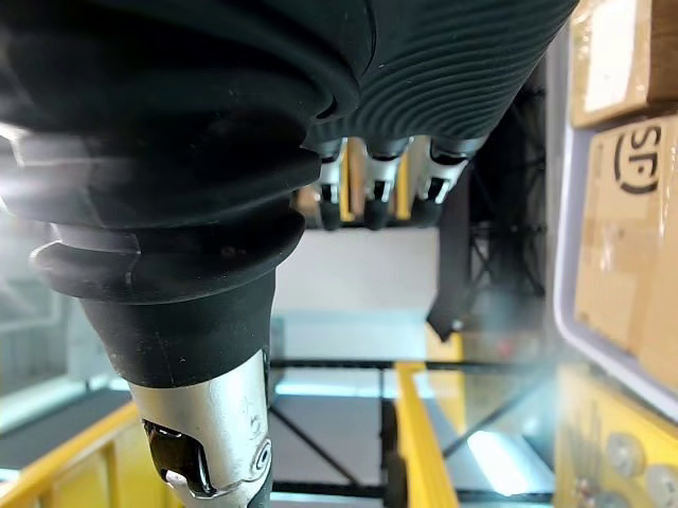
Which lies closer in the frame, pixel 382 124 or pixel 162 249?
pixel 162 249

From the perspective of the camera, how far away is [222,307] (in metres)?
0.07

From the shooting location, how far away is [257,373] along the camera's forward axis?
8.6 cm

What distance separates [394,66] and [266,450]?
10.8 centimetres

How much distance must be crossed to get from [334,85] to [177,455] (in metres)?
0.09

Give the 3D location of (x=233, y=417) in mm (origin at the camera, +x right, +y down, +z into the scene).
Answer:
(-26, 39, 84)

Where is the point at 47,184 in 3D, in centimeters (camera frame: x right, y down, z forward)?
(-4.4, -1.3, 4.9)

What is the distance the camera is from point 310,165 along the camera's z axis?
6.7 centimetres

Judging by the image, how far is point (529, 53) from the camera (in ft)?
0.22

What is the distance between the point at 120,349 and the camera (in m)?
0.07

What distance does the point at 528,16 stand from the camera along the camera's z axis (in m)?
0.06

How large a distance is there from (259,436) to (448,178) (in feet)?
0.39

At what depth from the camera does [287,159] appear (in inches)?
2.41

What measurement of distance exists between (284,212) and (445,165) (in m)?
0.08

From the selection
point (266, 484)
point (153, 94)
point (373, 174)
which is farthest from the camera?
point (373, 174)

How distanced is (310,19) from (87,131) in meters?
0.04

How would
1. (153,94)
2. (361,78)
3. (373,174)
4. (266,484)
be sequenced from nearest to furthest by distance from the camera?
(153,94), (361,78), (266,484), (373,174)

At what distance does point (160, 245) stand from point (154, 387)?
0.04m

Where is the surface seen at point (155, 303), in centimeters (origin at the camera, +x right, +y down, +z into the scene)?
(-3.3, 0.7, 6.0)

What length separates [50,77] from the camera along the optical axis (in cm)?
4.0

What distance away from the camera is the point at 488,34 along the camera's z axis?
0.06 m

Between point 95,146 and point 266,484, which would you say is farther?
point 266,484

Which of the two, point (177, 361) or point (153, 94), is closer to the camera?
point (153, 94)
